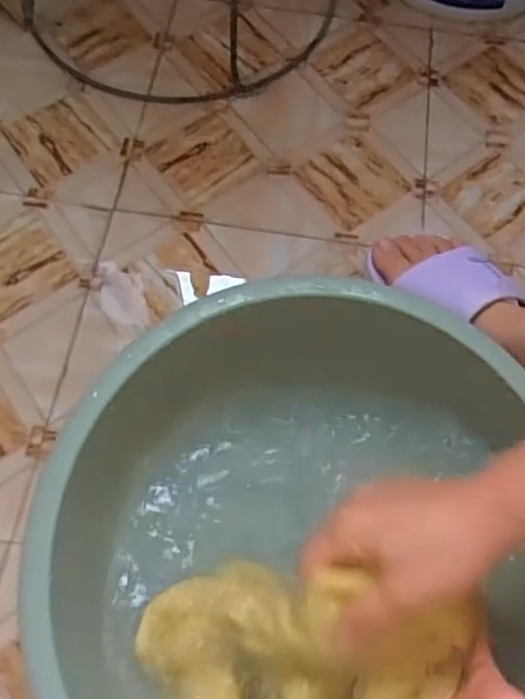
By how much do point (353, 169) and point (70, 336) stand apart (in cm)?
31.5

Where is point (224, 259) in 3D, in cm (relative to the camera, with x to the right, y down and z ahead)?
(-3.5, -8.6, 60.5)

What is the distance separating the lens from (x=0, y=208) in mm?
611

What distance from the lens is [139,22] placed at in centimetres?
68.9

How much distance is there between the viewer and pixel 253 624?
1.405ft

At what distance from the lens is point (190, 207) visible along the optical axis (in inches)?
24.43

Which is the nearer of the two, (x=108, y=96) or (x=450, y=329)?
(x=450, y=329)

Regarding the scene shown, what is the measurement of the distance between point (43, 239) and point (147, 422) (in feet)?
0.700

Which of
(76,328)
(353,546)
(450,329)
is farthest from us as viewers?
(76,328)

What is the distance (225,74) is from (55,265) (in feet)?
0.897

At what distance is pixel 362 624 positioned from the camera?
0.382 meters

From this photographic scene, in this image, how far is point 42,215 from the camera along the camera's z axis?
610 mm

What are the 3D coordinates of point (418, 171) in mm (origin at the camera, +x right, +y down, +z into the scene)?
(158, -180, 640)

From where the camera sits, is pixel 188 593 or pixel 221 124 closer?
pixel 188 593

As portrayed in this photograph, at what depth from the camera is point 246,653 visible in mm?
434

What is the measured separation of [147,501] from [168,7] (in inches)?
20.91

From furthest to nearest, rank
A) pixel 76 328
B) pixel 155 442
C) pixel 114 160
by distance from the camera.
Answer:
1. pixel 114 160
2. pixel 76 328
3. pixel 155 442

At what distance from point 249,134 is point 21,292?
10.58 inches

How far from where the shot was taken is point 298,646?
396mm

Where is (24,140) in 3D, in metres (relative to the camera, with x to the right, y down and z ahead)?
(-0.236, -0.209, 0.636)

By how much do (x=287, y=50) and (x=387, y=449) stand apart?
44.3 centimetres

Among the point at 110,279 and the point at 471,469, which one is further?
the point at 110,279

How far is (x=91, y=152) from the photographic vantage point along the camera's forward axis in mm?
637
